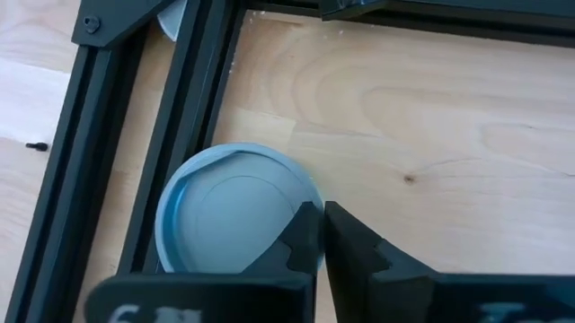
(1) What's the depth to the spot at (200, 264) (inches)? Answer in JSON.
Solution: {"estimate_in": 4.6}
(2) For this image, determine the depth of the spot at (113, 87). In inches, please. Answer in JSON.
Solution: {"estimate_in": 6.0}
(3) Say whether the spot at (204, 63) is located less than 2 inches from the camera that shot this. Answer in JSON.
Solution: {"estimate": false}
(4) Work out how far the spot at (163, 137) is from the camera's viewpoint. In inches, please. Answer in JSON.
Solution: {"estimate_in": 5.3}
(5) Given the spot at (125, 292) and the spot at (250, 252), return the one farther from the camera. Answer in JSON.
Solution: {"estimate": "spot at (250, 252)"}
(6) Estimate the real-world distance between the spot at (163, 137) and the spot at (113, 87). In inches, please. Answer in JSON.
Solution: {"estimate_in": 1.8}
